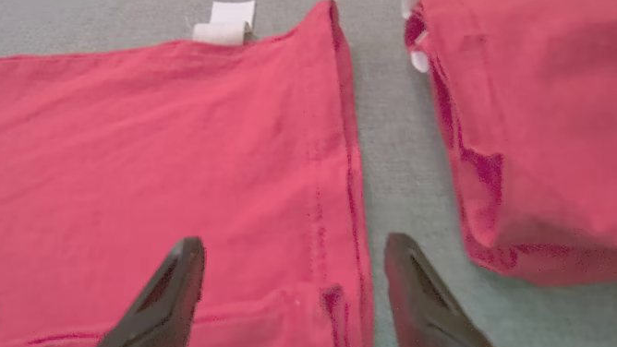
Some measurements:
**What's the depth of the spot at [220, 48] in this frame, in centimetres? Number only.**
23.4

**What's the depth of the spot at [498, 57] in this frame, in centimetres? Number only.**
16.3

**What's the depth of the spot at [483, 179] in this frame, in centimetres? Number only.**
15.1

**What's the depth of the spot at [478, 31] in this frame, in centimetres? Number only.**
16.9

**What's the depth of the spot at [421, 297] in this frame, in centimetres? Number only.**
8.8

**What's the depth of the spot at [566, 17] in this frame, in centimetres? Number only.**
17.0

